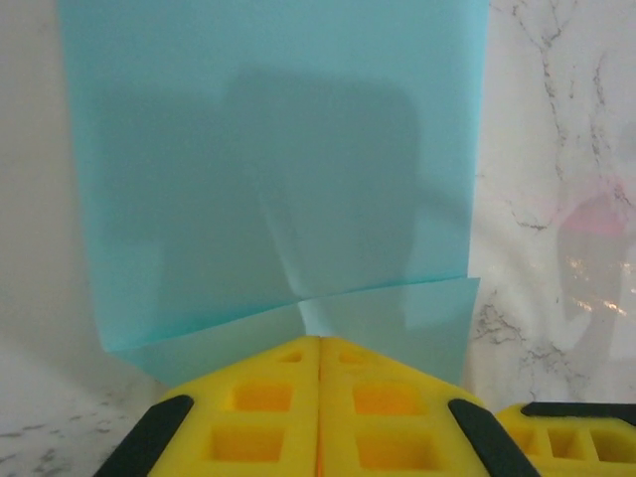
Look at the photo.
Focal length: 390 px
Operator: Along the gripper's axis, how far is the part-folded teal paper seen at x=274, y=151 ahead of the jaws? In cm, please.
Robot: 1.2 centimeters
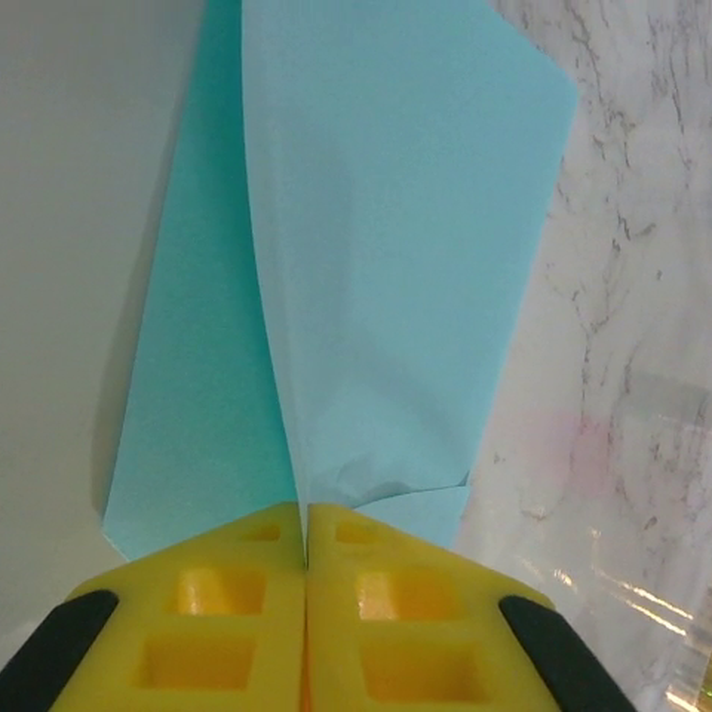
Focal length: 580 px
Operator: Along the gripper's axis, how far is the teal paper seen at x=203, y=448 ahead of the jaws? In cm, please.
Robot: 0.6 centimeters
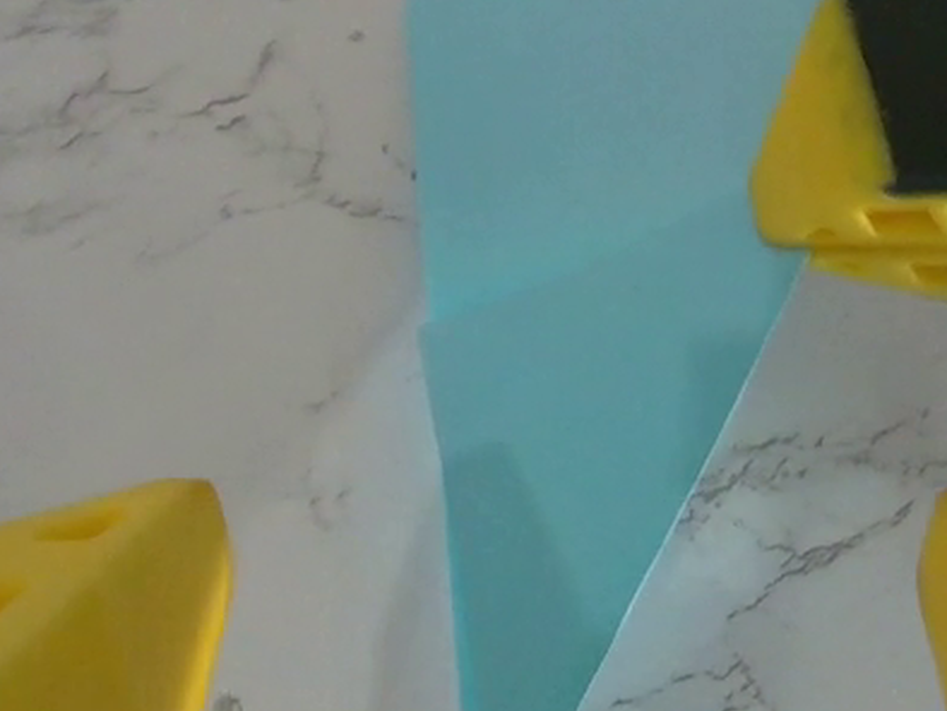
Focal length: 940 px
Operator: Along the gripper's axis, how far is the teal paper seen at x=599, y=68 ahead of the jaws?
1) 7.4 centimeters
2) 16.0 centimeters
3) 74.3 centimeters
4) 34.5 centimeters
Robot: 2)
